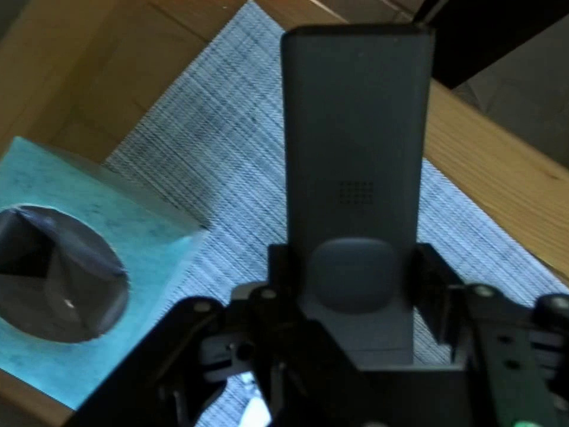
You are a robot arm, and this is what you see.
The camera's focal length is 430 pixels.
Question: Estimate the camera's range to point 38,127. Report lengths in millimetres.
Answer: 357 mm.

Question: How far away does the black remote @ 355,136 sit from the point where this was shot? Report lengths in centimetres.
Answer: 14.4 cm.

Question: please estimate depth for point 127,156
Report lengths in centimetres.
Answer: 36.4 cm.

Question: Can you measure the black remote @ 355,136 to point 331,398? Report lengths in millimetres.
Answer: 90 mm.

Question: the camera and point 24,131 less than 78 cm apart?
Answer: Yes.

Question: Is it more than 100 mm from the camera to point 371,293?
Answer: Yes.

